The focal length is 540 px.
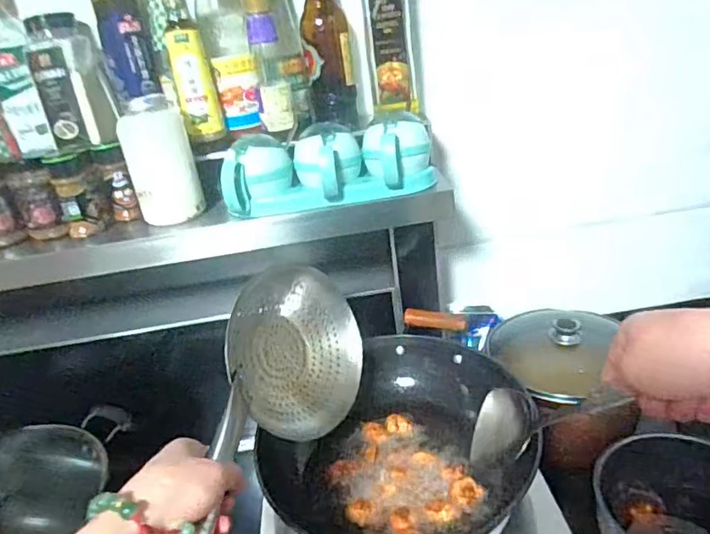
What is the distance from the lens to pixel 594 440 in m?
0.74

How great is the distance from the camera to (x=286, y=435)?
61.9 centimetres

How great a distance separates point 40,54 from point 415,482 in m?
0.72

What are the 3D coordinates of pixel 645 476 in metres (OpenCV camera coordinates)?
(0.409, 0.295, 0.760)

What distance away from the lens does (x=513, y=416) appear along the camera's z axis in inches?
25.80

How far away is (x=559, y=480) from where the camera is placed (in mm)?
767

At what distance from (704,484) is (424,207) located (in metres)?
0.53

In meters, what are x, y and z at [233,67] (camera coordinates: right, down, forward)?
(-0.163, -0.268, 0.726)

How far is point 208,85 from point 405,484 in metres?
0.57

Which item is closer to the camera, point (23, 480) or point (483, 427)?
point (483, 427)

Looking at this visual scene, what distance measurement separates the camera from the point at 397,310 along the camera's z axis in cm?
86.4

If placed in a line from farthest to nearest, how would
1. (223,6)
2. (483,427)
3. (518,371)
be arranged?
(518,371) → (223,6) → (483,427)

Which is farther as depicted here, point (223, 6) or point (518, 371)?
point (518, 371)

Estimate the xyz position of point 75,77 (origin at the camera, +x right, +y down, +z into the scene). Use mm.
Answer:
(-364, -246, 702)

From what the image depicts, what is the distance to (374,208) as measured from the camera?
2.566 ft

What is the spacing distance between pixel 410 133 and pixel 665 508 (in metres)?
0.61

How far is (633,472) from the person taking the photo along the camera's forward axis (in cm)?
77.3

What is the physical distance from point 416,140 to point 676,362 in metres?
0.44

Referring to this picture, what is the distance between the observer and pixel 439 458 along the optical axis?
2.281ft

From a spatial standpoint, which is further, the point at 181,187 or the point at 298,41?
the point at 298,41

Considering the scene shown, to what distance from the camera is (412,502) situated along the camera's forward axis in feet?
2.11

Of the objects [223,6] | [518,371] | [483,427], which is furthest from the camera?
[518,371]

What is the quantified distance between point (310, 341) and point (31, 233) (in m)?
0.38
